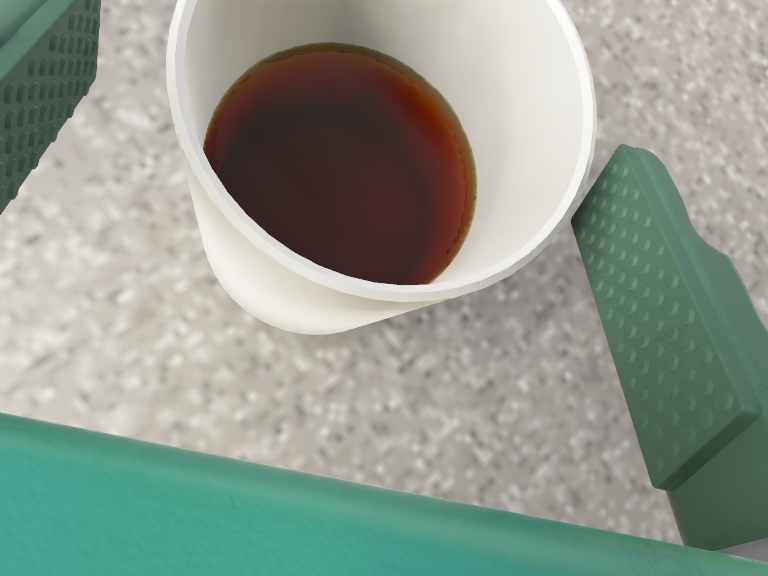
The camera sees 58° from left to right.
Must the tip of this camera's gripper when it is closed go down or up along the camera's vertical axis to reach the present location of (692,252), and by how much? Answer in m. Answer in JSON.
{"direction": "down", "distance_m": 0.030}

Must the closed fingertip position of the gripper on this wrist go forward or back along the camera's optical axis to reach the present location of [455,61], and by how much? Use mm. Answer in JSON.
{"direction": "forward", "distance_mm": 35}

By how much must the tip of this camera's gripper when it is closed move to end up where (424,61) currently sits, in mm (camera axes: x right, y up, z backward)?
(14, 24, -42)

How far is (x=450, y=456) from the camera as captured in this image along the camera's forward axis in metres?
0.224

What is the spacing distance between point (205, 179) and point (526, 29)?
8.0cm

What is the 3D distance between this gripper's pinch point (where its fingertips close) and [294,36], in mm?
48

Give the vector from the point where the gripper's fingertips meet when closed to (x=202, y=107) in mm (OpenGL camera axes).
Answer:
(-37, 5, -15)

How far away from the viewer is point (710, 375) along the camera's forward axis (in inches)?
4.03

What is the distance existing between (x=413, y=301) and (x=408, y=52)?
0.288 ft

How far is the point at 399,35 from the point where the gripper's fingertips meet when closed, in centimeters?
4.8

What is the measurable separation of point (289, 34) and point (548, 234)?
8.7 cm

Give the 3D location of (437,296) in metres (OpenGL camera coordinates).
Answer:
(0.010, -0.002, -0.125)

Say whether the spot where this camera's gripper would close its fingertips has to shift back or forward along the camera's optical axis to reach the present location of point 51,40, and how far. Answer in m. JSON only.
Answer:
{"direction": "back", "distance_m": 0.036}

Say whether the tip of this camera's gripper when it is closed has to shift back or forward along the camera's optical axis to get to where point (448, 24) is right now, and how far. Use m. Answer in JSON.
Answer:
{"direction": "forward", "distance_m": 0.026}

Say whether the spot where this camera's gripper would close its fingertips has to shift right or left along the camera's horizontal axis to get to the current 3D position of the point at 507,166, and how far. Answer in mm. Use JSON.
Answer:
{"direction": "right", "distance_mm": 34}

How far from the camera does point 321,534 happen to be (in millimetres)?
47

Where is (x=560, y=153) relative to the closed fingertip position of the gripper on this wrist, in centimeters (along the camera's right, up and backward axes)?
(4.1, -0.7, -0.5)

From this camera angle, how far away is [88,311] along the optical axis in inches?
8.04

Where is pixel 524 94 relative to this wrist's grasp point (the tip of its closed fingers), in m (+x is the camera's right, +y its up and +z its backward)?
(0.036, 0.009, -0.019)

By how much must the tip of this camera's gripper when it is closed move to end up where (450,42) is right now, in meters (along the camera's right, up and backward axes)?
(0.020, 0.025, -0.031)
